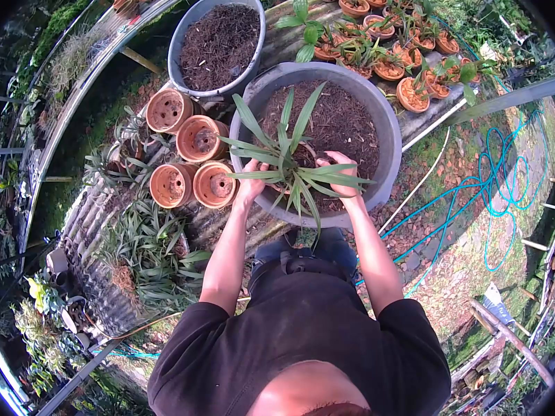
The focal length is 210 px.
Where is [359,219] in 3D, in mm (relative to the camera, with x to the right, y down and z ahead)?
(183, 25, 452)

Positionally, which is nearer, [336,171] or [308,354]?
[308,354]

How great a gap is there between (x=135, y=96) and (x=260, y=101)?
4.799 ft

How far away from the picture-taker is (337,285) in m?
0.392

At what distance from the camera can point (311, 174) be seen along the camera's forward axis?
1.552 feet

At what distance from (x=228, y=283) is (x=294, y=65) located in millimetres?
661

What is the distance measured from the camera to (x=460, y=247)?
1274 mm

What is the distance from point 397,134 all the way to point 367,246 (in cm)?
38.4

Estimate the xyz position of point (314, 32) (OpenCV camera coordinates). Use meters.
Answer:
(0.115, -0.531, 0.477)

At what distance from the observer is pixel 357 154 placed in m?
0.653

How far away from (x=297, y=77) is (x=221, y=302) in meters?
0.695

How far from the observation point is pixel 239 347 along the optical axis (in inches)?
8.78

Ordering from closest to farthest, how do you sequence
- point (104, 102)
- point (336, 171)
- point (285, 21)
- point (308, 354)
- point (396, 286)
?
point (308, 354)
point (396, 286)
point (336, 171)
point (285, 21)
point (104, 102)

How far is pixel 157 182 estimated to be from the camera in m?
0.663

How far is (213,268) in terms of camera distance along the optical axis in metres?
0.448

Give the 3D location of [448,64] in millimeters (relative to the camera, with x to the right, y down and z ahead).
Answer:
(649, -547, 464)

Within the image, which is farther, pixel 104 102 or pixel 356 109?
pixel 104 102

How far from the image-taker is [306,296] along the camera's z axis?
13.74 inches

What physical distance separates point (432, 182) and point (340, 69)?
3.877 ft

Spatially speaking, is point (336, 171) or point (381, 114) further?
point (381, 114)

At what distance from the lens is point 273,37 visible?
29.58 inches

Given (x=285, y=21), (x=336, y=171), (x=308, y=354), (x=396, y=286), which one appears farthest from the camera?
(x=285, y=21)

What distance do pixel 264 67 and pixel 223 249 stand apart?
0.761 m
